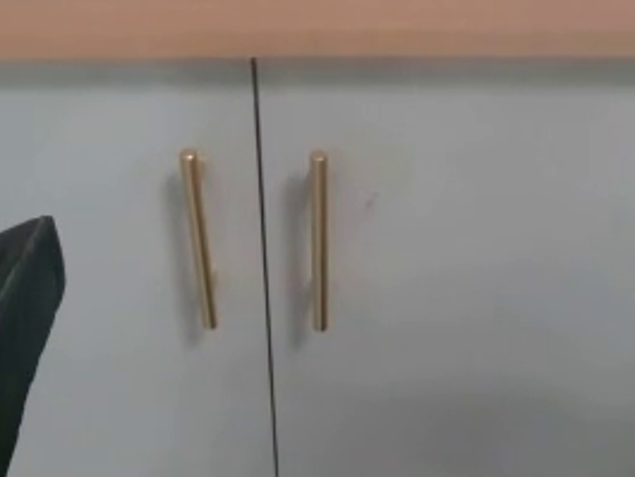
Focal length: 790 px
> I'd like to know the distance between the point at [348, 133] and the point at [382, 171]. Report lengths in centimetres. Reply in plain English.
Roughly 3.6 centimeters.
> Could you estimate how far the point at [382, 171] is from the camera (centimetres)? Reply in plain English.
Approximately 50.3 centimeters.
> What is the direct line distance between the point at [271, 159] and the point at [588, 75] (centimetres)? Reply in plain English.
About 19.4 centimeters apart.
> Guess how far the point at [348, 133] is from the lens. Report lengths in centimetres. Reply in plain English.
The camera is 48.6 centimeters from the point at [348, 133].
> In this picture, how far from the camera is the point at [154, 214] (centimetres)? Reply in plain English.
The depth is 52.0 centimeters.
